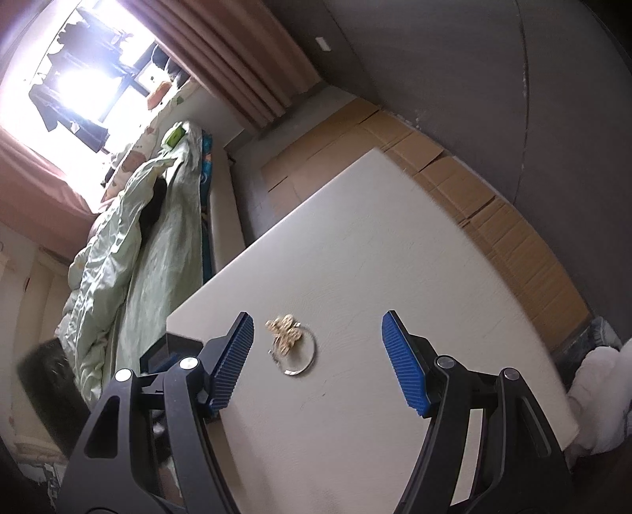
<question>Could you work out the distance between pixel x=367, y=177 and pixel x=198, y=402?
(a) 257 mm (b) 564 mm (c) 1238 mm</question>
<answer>a</answer>
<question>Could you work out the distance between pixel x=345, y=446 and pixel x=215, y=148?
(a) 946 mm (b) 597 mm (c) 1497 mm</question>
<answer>c</answer>
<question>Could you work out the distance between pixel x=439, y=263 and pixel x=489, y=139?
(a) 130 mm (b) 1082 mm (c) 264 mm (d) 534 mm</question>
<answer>d</answer>
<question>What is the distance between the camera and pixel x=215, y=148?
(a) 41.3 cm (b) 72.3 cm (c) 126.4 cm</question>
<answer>c</answer>
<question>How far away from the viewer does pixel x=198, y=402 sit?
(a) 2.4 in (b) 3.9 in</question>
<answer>a</answer>
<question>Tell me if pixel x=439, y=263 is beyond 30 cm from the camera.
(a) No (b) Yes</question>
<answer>a</answer>
